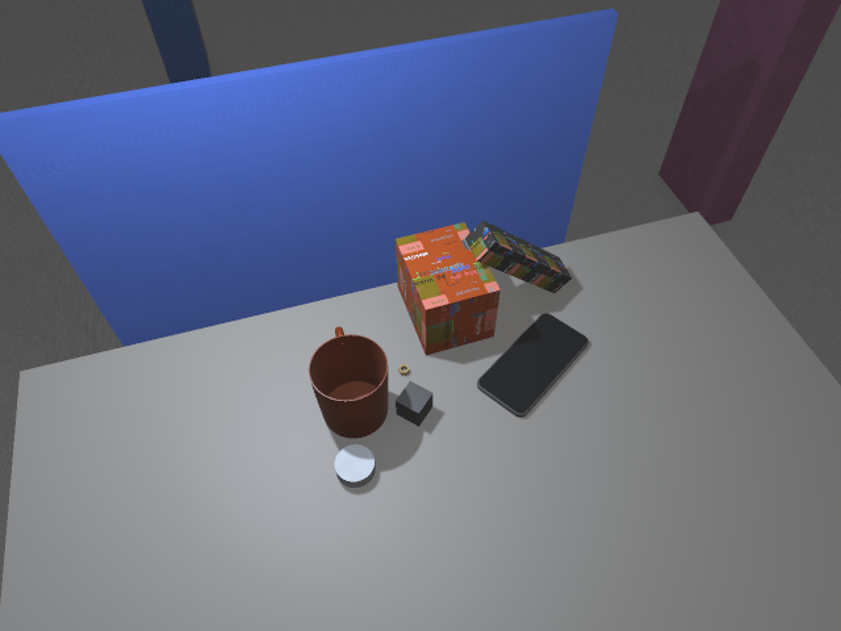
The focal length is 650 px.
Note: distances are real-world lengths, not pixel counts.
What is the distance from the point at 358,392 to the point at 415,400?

0.086 metres

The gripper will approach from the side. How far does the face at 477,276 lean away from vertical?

90°

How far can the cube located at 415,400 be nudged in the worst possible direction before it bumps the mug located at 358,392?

0.009 metres

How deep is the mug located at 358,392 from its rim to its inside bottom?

0.094 metres

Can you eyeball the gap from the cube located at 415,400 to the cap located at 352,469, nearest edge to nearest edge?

0.063 metres

